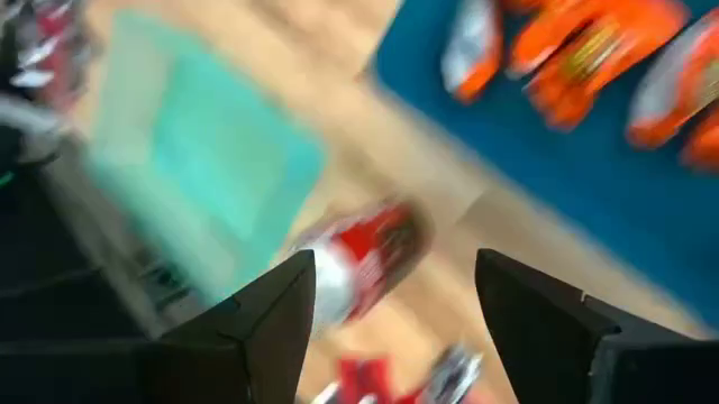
(1) Would you say the blue tray at (643, 202) is left or right of the gripper?
Solution: right
(2) would 0.064 meters of forward travel leave the gripper short of the blue tray at (643, 202)
Answer yes or no.
Solution: yes
